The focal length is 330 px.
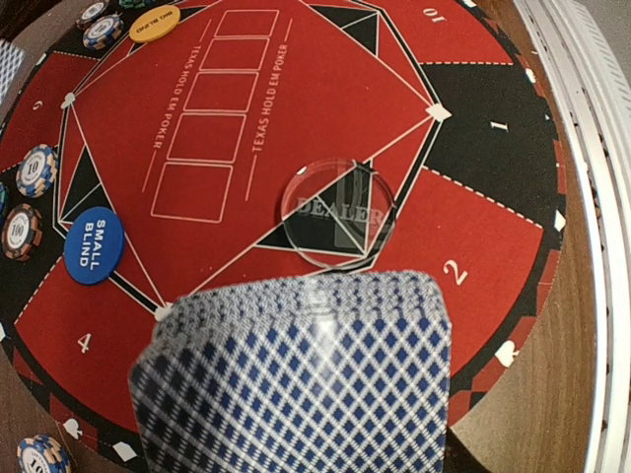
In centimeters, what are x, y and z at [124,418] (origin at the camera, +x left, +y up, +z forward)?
(11.4, -9.8, 14.8)

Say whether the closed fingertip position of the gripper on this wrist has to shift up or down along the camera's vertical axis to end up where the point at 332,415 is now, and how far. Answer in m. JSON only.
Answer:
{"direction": "up", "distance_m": 0.022}

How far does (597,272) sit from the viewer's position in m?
0.175

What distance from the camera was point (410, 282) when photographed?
0.067 m

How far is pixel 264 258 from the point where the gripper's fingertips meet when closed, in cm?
9.7

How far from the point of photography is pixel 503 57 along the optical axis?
0.214m

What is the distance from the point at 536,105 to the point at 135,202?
29.0cm

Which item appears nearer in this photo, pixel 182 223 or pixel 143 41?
pixel 182 223

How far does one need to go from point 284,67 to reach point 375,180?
0.105 meters

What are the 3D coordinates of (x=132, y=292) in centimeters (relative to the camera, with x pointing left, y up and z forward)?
(10.9, -2.6, 16.6)

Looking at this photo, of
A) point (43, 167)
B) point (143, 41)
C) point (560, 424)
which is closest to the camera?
point (560, 424)

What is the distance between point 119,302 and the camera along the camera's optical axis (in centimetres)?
16.4

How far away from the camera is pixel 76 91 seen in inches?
7.98

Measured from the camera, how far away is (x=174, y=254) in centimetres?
17.2

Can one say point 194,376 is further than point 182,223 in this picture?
No

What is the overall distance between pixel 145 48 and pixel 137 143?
9.9 cm

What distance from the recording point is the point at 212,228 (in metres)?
0.176

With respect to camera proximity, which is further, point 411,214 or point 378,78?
point 378,78

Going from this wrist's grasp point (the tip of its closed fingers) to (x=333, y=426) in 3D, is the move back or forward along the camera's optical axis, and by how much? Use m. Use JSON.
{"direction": "back", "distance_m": 0.038}

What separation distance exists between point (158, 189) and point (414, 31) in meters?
0.221

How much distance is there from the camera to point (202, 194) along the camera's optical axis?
0.591ft

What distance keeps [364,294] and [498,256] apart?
0.145 meters

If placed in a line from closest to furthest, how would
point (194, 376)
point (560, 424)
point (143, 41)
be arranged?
point (194, 376) → point (560, 424) → point (143, 41)

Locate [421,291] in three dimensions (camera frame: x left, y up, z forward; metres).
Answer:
(-0.020, -0.009, 0.065)

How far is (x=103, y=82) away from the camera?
204 mm

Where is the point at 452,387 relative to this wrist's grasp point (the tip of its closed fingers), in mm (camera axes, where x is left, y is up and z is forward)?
(-67, -22, 64)

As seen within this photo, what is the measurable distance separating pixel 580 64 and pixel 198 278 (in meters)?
0.373
